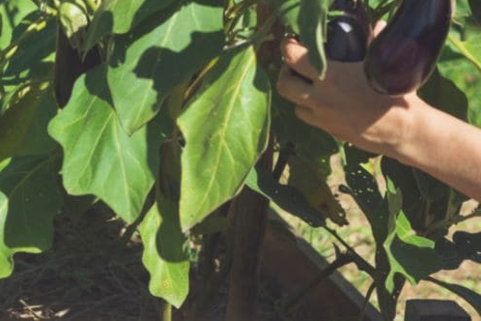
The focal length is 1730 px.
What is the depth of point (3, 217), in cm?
199.0
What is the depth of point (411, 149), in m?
1.80
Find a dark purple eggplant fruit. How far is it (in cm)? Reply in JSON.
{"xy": [411, 36], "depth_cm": 163.0}
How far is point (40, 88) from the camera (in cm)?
207.7
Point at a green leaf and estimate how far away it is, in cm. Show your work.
Pixel: (222, 132)
Endpoints: (187, 229), (249, 45)
Size in pixels = √((249 - 187)² + (229 - 45)²) = 194 px
True size ≈ 19.5 cm
Depth = focal length × true size / size in pixels = 1730 × 19.5 / 194 = 173.9 cm
